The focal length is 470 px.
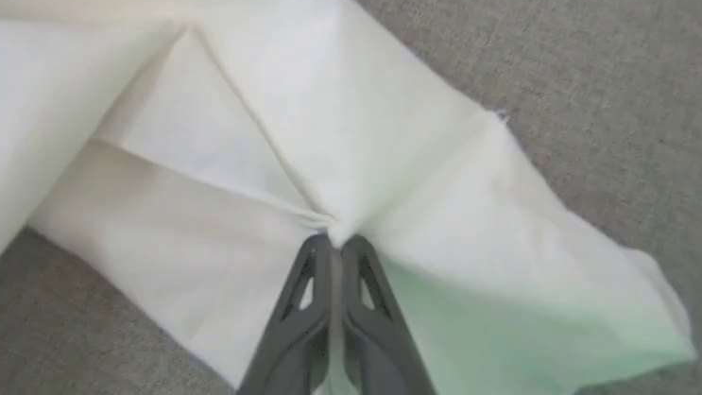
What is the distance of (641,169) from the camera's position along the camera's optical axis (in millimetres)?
123

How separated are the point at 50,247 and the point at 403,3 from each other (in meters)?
0.115

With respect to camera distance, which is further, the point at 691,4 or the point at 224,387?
the point at 691,4

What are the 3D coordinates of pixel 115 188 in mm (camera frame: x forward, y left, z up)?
(119, 61, 2)

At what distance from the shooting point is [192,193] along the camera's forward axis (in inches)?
4.71

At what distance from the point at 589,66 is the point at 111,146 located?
13.1 centimetres

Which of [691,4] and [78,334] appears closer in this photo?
[78,334]

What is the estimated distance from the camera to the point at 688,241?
119 mm

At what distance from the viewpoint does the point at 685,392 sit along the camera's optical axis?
0.369ft

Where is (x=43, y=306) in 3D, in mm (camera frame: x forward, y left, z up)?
(113, 76, -27)

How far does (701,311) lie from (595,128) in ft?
0.171

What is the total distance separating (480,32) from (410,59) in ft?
0.078

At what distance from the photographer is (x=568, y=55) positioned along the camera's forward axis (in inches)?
5.07

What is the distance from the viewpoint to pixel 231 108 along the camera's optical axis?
0.122 m

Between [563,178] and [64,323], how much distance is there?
5.15 inches

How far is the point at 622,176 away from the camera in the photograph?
0.401 feet

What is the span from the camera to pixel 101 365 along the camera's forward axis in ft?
0.363

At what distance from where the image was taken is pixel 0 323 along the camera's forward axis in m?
0.112

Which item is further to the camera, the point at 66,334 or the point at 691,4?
the point at 691,4

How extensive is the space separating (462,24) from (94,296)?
121 millimetres

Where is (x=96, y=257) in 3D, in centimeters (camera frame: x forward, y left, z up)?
(11.4, 6.3, -1.5)
